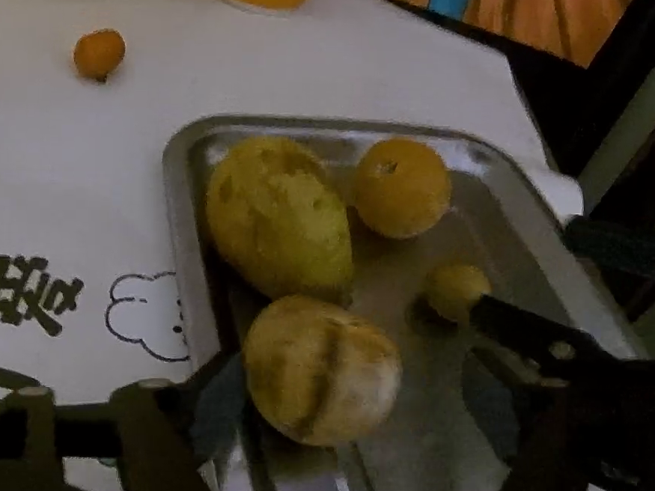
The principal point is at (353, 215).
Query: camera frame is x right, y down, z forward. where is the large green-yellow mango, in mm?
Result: (-26, -2, 190)
